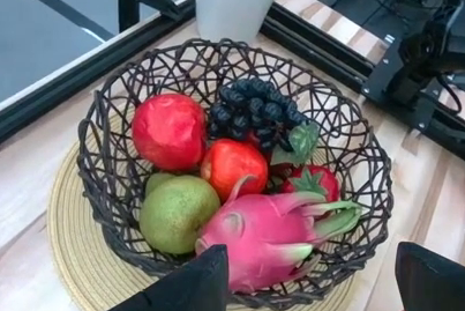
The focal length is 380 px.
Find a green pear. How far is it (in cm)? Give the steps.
Location: (180, 205)
Edge pixels: (155, 247), (197, 178)
Apparent span = sqrt((197 - 155)^2 + (247 - 178)^2) = 81 px
Actual span ≈ 7.6 cm
Distance = focal length * actual span / apparent span = 380 * 7.6 / 81 = 35.7 cm
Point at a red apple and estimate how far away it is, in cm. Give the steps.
Location: (167, 124)
Edge pixels: (168, 94), (168, 170)
Apparent span = 170 - 94 = 76 px
Actual span ≈ 7.8 cm
Distance = focal length * actual span / apparent span = 380 * 7.8 / 76 = 39.0 cm
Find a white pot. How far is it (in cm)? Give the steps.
Location: (232, 5)
Edge pixels: (196, 13), (265, 13)
Apparent span = 265 - 196 = 69 px
Actual span ≈ 10.4 cm
Distance = focal length * actual span / apparent span = 380 * 10.4 / 69 = 57.3 cm
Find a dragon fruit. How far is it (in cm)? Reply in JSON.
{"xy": [265, 226], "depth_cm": 32.5}
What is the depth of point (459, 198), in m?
0.583
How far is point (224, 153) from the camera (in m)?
0.395
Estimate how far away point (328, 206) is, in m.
0.396
